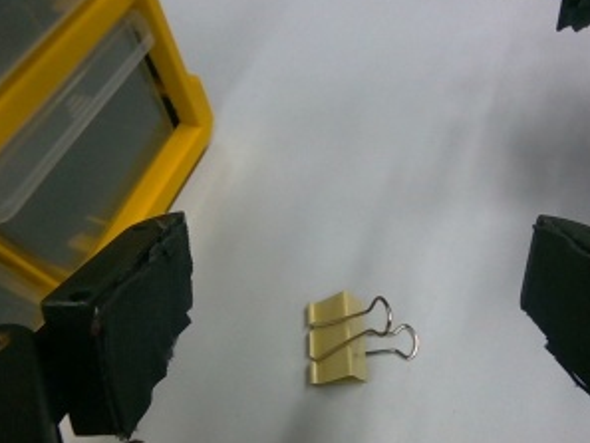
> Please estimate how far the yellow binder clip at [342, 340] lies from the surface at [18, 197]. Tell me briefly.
14.9 cm
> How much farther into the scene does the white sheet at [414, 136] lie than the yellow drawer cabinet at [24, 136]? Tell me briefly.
by 11.5 cm
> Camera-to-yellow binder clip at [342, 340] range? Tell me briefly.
Close to 20.6 cm.
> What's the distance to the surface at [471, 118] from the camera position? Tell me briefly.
Roughly 28.8 cm.
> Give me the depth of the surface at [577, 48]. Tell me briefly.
About 31.1 cm.
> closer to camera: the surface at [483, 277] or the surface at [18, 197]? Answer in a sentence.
The surface at [18, 197] is the nearer one.
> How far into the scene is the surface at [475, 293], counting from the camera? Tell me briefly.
Estimated at 22.9 cm.
